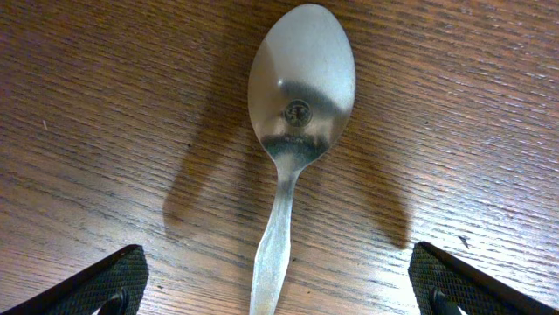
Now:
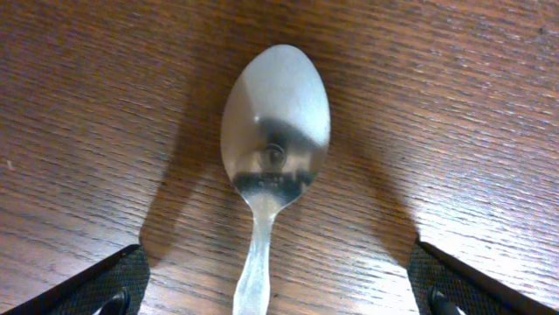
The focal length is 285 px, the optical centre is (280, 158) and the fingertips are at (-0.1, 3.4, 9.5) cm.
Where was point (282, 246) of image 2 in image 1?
[302, 211]
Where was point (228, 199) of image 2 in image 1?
[251, 162]
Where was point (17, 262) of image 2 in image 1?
[50, 220]
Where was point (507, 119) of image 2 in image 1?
[538, 82]
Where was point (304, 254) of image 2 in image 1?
[323, 219]
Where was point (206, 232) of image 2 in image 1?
[229, 195]
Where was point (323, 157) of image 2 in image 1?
[347, 119]
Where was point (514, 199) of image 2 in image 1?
[539, 168]
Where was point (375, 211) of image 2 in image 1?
[396, 177]
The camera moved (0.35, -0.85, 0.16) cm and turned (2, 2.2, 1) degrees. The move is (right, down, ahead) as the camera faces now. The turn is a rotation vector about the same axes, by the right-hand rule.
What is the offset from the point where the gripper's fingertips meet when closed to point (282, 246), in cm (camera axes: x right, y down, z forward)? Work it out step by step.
In image 1: (302, 211)
Lens distortion: small
Corrected for the turn = (302, 211) rotated by (-2, -2.2, -1) degrees = (292, 221)
Disparity in y = 221 - 246 = -25 px
Pixels from centre = 221 - 158 = 63 px
Depth = (focal length · move down - pixels from centre · move ahead) / disparity = (285 · (-0.85) - 63 · 0.16) / (-25) = (-242.25 - 10.08) / (-25) = -252.33 / (-25) = 10.1 cm
Right of the camera = (x - centre x) · depth / focal length = (282 - 280) · 10.1 / 285 = 0.1 cm
Down from the camera = (y - centre y) · depth / focal length = (246 - 158) · 10.1 / 285 = 3.1 cm
From the fingertips = (right, down, depth) - fingertips = (0.1, 3.1, 10.1) - (-0.1, 3.4, 9.5) = (0.2, -0.3, 0.6) cm
Between the fingers? maybe
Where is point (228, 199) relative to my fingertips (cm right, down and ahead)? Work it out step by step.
In image 1: (251, 162)
Lens distortion: small
Corrected for the turn = (251, 162) rotated by (-2, -2.2, -1) degrees = (240, 173)
Disparity in y = 173 - 199 = -26 px
Pixels from centre = 173 - 158 = 15 px
Depth = (focal length · move down - pixels from centre · move ahead) / disparity = (285 · (-0.85) - 15 · 0.16) / (-26) = (-242.25 - 2.4) / (-26) = -244.65 / (-26) = 9.4 cm
Right of the camera = (x - centre x) · depth / focal length = (228 - 280) · 9.4 / 285 = -1.7 cm
Down from the camera = (y - centre y) · depth / focal length = (199 - 158) · 9.4 / 285 = 1.4 cm
From the fingertips = (right, down, depth) - fingertips = (-1.7, 1.4, 9.4) - (-0.1, 3.4, 9.5) = (-1.6, -2.0, -0.1) cm
Between the fingers? no
